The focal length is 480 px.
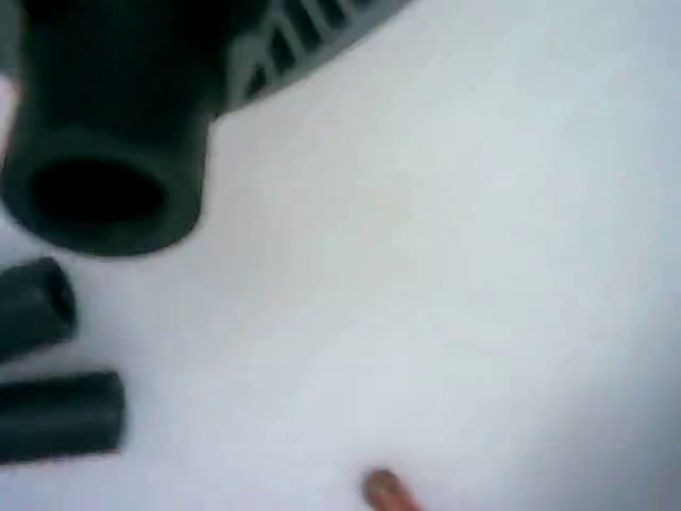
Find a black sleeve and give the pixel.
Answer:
[104, 162]

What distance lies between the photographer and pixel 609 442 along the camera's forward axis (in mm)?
187

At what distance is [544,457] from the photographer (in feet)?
0.610

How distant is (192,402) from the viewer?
207 mm

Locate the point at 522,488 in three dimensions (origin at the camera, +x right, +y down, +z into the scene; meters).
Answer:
(0.070, 0.089, 0.180)

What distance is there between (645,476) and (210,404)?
0.564 feet

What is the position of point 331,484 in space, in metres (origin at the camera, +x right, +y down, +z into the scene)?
(-0.001, 0.091, 0.186)

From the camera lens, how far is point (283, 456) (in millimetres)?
194

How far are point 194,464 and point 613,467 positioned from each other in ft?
0.530

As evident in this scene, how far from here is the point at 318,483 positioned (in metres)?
0.187

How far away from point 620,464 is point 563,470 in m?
0.022

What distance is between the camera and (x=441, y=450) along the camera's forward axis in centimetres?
19.0

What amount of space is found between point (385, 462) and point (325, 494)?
2.6 centimetres

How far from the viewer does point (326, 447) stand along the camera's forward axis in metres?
0.194

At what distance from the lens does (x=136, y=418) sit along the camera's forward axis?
0.206 meters
